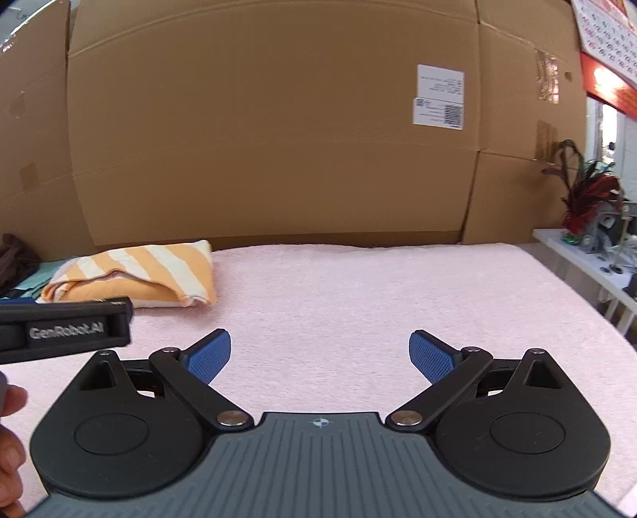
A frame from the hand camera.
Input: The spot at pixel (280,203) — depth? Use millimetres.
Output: 429
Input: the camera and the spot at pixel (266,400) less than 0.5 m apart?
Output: yes
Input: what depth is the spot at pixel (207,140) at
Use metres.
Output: 0.374
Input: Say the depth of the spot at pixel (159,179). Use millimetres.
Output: 392
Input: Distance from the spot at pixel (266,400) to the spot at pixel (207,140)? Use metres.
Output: 0.344
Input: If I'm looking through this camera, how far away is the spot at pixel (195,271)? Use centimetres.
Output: 30.8
